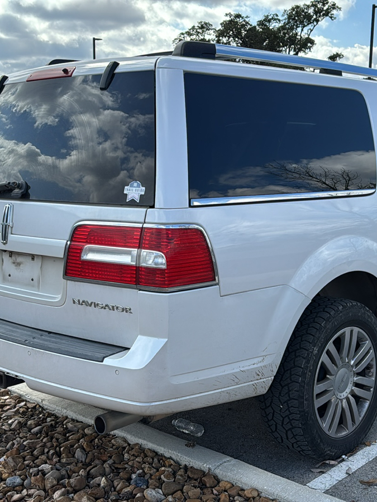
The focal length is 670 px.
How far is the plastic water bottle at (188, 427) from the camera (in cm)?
327.7
